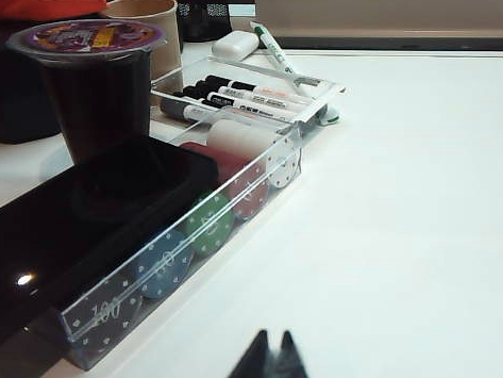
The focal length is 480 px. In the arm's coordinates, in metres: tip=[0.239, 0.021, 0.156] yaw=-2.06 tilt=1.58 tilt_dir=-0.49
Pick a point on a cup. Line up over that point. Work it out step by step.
Cup: pixel (94, 60)
Going straight down, the gripper lands: below the image
Error right in the image ≈ -0.125 m
Error up in the image ≈ 0.211 m
Image right, in the arm's axes = (cos(yaw), sin(yaw)) = (cos(-2.06), sin(-2.06)) = (-0.470, -0.883)
Image up, in the arm's axes = (-sin(yaw), cos(yaw)) = (0.883, -0.470)
Move = error right * image right + error up * image up = -0.125 * (-0.470, -0.883) + 0.211 * (0.883, -0.470) = (0.245, 0.011) m
New position = tip + move = (0.239, 0.021) + (0.245, 0.011) = (0.484, 0.032) m
Distance to move = sqrt(0.245^2 + 0.011^2) = 0.245 m
Lined up to begin with (within 0.02 m)? 0.245 >= 0.02, so no
